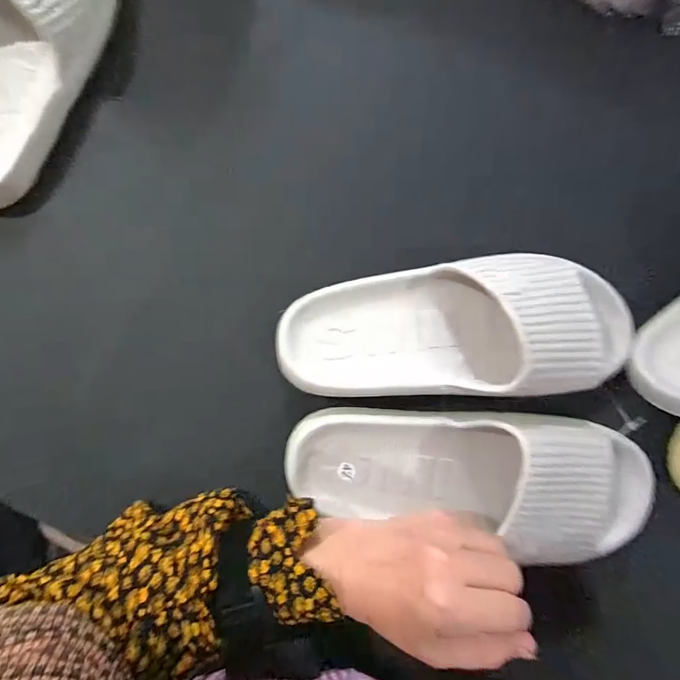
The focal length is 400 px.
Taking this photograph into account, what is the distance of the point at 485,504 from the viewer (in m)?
0.309

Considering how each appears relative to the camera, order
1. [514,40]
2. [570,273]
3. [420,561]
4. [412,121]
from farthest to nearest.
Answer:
[412,121] → [514,40] → [570,273] → [420,561]

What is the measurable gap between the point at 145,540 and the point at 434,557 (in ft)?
0.638

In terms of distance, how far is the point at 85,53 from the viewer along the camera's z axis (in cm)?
33.9

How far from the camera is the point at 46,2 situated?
1.010ft

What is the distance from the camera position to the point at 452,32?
42.0 centimetres

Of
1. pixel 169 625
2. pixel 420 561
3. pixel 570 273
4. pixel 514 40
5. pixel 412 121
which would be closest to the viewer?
pixel 420 561

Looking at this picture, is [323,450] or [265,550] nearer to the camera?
[265,550]

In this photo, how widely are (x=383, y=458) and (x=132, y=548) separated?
0.185m

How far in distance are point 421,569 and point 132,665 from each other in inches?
7.27

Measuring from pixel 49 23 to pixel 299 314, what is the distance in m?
0.295

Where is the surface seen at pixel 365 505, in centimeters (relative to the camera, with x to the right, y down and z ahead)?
(2.0, 12.8, 31.1)

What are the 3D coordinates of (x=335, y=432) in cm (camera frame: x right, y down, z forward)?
(-0.4, 7.1, 31.1)

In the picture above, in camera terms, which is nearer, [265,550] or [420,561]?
[420,561]

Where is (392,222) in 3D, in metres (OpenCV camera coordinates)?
(0.071, -0.159, 0.544)

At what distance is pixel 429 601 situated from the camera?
8.62 inches

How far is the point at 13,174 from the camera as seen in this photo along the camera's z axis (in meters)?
0.328

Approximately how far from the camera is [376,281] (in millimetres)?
318

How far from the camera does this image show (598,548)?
276 millimetres

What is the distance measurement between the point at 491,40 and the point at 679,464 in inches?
16.81

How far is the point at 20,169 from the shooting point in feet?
1.085

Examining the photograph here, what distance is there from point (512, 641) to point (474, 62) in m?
0.504

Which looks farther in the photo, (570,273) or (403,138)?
(403,138)
